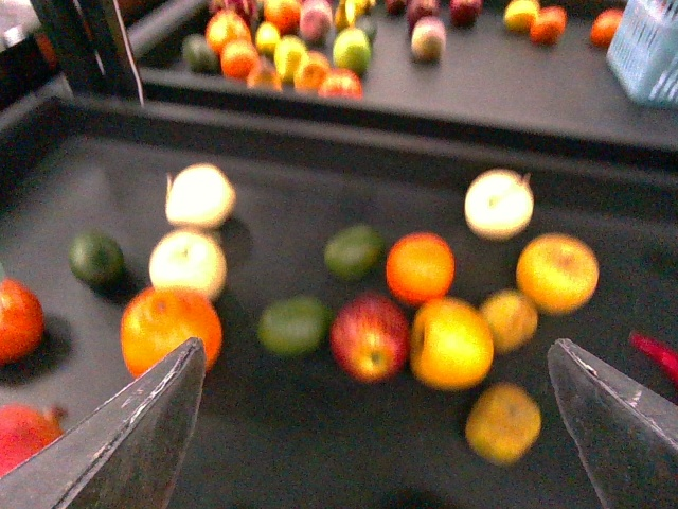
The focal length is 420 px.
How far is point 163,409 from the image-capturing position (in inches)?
3.13

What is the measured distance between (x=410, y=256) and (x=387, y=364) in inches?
5.07

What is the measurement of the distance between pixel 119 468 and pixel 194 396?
26 millimetres

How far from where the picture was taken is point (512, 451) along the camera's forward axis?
34.8 cm

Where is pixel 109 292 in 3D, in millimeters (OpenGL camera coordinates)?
(-280, -40, -510)

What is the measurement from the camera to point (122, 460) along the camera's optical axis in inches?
2.68

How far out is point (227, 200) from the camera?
0.578 meters

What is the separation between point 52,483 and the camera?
2.30 inches

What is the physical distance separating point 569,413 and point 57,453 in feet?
0.321

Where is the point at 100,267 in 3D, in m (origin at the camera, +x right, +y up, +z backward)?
(-0.273, -0.009, -0.478)

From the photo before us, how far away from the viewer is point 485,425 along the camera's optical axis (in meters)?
0.359

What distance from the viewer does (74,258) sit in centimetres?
47.2

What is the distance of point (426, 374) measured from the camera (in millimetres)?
387

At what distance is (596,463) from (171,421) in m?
0.085

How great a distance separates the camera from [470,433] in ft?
1.207

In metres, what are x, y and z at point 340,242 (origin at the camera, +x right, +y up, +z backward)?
(0.002, 0.021, -0.507)

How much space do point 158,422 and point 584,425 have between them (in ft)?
0.280
